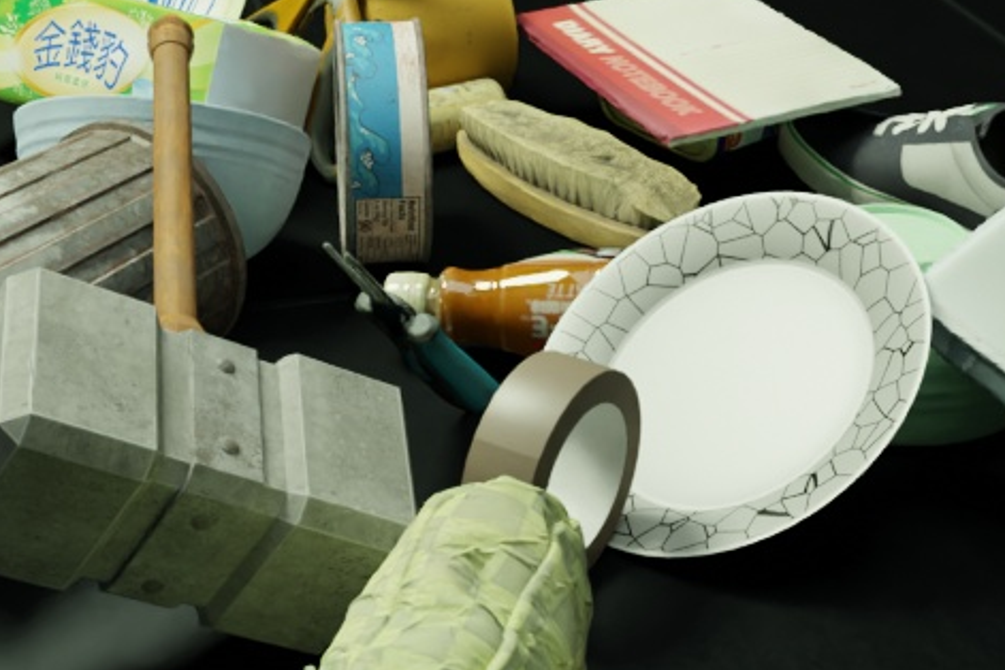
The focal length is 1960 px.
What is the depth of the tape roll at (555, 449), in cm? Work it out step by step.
Edges: (481, 413), (626, 505)
True size parallel to the image plane ≈ 6.9 cm
Size in the image = √((626 - 481)² + (505 - 413)²) = 172 px
Depth = focal length · true size / size in the image = 1960 · 6.9 / 172 = 78.6 cm
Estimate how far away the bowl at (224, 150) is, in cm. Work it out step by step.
Edges: (18, 107), (286, 221)
True size parallel to the image plane ≈ 14.9 cm
Size in the image = √((286 - 18)² + (221 - 107)²) = 291 px
Depth = focal length · true size / size in the image = 1960 · 14.9 / 291 = 100.4 cm
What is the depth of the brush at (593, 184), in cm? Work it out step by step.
Edges: (462, 110), (679, 215)
True size parallel to the image plane ≈ 13.6 cm
Size in the image = √((679 - 462)² + (215 - 110)²) = 241 px
Depth = focal length · true size / size in the image = 1960 · 13.6 / 241 = 110.6 cm
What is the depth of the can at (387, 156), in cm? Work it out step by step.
Edges: (381, 21), (384, 264)
True size parallel to the image plane ≈ 12.8 cm
Size in the image = √((384 - 381)² + (264 - 21)²) = 243 px
Depth = focal length · true size / size in the image = 1960 · 12.8 / 243 = 103.2 cm
